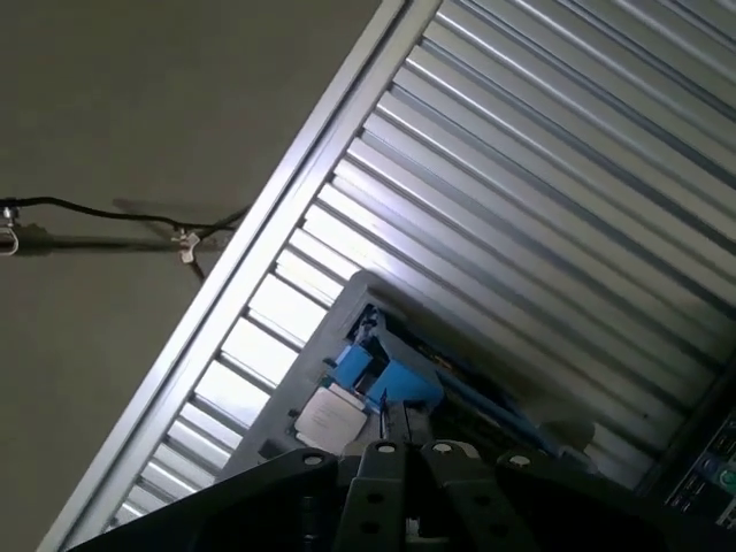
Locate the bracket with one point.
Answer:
(403, 381)

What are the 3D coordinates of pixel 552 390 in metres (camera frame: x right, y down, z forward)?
(0.138, 0.081, 0.338)

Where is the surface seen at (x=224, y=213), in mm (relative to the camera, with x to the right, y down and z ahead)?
(-351, -171, 1122)

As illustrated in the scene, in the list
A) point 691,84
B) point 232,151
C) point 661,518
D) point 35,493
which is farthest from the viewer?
point 35,493

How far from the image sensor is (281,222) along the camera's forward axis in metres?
0.337

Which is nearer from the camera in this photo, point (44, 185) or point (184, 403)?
point (184, 403)

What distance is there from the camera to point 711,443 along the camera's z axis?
12.54 inches

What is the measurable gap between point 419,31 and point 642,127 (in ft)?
0.576

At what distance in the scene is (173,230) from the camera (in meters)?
1.146

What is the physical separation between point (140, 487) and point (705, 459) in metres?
0.416

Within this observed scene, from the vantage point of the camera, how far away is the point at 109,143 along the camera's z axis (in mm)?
1128

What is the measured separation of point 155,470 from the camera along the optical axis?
34.9cm

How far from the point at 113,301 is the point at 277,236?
3.335 ft

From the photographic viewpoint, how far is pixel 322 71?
1.106 meters

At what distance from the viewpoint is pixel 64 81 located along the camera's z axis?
112.4cm

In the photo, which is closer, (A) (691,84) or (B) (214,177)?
(A) (691,84)

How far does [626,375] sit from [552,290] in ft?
0.280

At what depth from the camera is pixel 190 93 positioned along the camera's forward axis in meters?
1.115
